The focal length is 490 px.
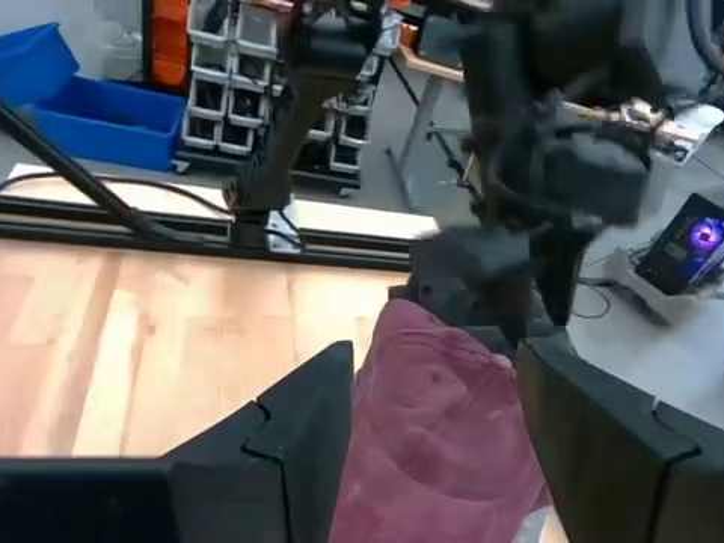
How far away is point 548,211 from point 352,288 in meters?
0.524

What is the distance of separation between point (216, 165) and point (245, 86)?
1.348ft

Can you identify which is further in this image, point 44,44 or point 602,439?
point 44,44

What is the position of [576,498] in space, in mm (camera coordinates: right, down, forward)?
(36, 38, 78)

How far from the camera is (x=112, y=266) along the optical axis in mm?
701

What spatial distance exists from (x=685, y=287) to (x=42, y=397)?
2726mm

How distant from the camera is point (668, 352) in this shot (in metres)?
2.326

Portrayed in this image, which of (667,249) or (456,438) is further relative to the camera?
(667,249)

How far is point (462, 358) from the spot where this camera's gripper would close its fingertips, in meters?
0.292

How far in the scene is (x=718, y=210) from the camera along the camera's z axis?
86.59 inches

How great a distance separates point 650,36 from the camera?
216 millimetres

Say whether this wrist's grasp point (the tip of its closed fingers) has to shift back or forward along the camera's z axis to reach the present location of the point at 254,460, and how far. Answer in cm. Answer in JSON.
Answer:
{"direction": "back", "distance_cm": 5.2}

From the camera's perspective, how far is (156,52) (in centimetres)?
252.3

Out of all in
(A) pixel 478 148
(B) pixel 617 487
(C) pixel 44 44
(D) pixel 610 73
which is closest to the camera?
(B) pixel 617 487

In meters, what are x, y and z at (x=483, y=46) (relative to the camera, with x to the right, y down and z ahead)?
(0.072, -0.133, 0.282)

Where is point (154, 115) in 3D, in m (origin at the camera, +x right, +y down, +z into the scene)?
(-1.012, -0.765, 2.424)

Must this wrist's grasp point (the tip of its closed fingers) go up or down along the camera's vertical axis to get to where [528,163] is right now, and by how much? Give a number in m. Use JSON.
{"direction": "up", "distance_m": 0.084}

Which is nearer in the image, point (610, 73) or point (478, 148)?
point (610, 73)

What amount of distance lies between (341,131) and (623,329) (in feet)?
5.655

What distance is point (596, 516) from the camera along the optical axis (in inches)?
2.83

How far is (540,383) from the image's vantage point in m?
0.090

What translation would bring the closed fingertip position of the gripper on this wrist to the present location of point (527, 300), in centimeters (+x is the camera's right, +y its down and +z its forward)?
(8.8, -0.1, 19.1)

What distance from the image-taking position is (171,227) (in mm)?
772

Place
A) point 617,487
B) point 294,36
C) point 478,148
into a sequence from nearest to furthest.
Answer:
point 617,487 < point 478,148 < point 294,36

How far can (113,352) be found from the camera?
0.598 meters

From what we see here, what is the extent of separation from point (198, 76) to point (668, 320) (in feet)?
8.531

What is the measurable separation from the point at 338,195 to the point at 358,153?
0.786 ft
